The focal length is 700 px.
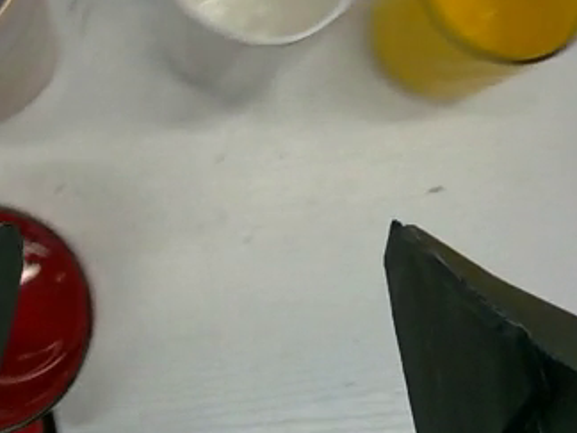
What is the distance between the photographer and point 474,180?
0.401 metres

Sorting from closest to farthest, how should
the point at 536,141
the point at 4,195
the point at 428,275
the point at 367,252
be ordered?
the point at 428,275 < the point at 4,195 < the point at 367,252 < the point at 536,141

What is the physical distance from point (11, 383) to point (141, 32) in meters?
0.196

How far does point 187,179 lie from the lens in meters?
0.368

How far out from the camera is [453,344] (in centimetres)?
11.2

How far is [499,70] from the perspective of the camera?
12.84 inches

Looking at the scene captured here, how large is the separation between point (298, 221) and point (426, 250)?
0.252 meters

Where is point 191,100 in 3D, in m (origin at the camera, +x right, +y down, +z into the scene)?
(-0.053, -0.063, 0.371)

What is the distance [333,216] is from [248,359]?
0.289ft

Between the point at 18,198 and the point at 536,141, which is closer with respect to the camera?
the point at 18,198

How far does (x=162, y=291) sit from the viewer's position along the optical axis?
360 millimetres

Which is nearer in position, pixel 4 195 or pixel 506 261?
pixel 4 195

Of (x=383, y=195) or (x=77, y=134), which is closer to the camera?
(x=77, y=134)

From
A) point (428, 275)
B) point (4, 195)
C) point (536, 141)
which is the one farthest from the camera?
point (536, 141)

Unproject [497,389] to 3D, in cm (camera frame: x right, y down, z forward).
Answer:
(2.7, 2.2, 9.5)

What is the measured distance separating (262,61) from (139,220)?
0.114 metres

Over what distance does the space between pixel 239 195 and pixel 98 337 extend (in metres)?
0.103

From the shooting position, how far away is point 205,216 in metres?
0.368

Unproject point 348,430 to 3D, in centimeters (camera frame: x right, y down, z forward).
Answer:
(3.0, 11.0, 37.5)

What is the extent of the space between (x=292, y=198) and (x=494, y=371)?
0.935ft

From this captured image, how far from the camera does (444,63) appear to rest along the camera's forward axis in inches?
13.32

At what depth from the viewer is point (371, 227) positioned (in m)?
0.386

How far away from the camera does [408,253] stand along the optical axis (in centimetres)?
13.6
